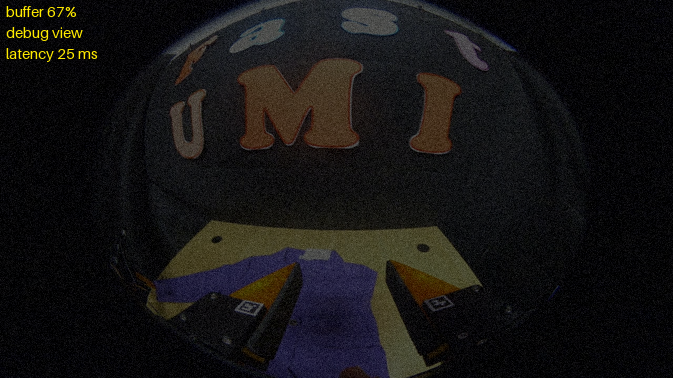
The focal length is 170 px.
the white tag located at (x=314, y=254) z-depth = 51.4 cm
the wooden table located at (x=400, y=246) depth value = 56.9 cm
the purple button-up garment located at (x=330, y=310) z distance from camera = 31.3 cm
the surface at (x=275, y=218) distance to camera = 62.7 cm
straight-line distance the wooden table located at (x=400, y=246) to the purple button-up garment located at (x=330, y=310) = 36.9 cm
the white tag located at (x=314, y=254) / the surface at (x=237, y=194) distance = 37.5 cm
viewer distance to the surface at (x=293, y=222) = 63.7 cm
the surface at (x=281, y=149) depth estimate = 45.0 cm
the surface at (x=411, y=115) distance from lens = 38.2 cm
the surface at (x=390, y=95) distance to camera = 35.3 cm
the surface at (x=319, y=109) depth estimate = 37.7 cm
